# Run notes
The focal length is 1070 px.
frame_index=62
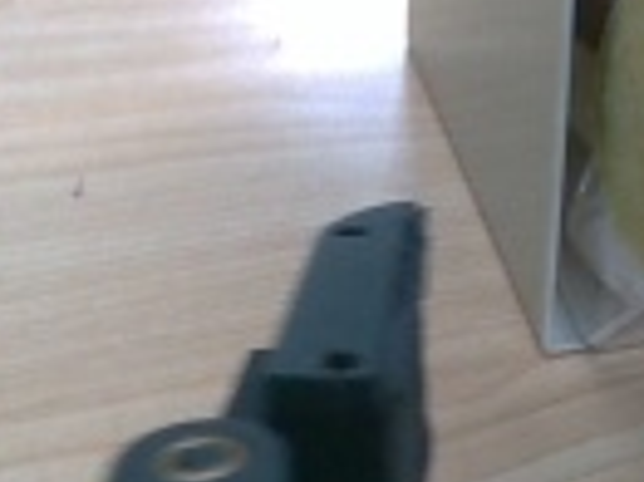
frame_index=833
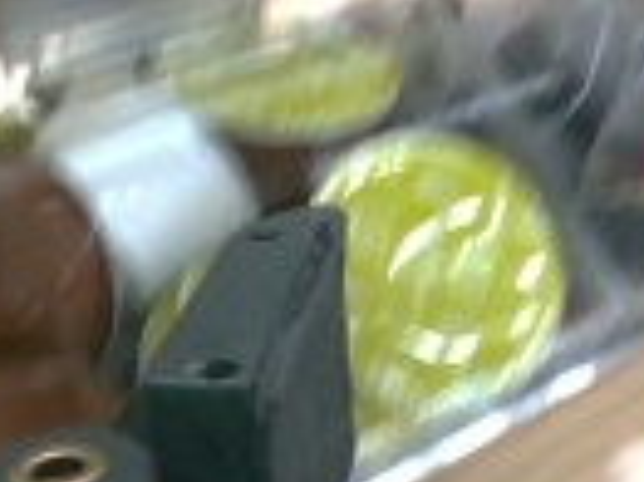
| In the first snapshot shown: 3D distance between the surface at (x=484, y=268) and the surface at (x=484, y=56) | 50 millimeters |
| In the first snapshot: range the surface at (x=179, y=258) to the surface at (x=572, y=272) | 95 millimeters |
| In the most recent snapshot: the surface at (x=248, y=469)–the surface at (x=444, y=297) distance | 125 millimeters |
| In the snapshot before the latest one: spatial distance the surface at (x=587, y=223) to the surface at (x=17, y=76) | 175 millimeters |
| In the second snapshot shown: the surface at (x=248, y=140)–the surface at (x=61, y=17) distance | 51 millimeters |
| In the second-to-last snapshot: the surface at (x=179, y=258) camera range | 264 millimeters |
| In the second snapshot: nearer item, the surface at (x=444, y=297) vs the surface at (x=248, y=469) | the surface at (x=248, y=469) |
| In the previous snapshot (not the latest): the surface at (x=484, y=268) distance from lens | 258 millimeters |
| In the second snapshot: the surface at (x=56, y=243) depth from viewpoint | 213 millimeters |
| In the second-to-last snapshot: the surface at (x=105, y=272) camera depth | 261 millimeters |
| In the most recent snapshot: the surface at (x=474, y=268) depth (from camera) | 206 millimeters |
